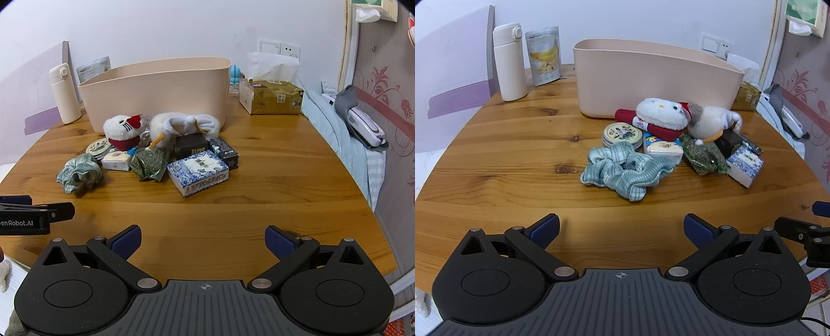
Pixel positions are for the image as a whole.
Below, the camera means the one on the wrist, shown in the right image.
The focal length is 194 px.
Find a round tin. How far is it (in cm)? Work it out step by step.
Pixel: (622, 134)
Edge pixels: (601, 133), (642, 136)
Size in pixels = sqrt((642 - 601)^2 + (136 - 133)^2) = 41 px
Real size: about 5.2 cm
Depth = focal length * real size / size in pixels = 194 * 5.2 / 41 = 24.6 cm
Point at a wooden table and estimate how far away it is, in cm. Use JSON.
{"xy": [505, 160], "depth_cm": 22.9}
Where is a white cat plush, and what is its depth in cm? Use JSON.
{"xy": [661, 113], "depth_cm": 22.2}
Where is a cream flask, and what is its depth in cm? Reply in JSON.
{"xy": [509, 62], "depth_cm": 30.6}
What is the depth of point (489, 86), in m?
0.52
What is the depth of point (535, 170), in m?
0.22
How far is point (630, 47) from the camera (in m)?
0.38
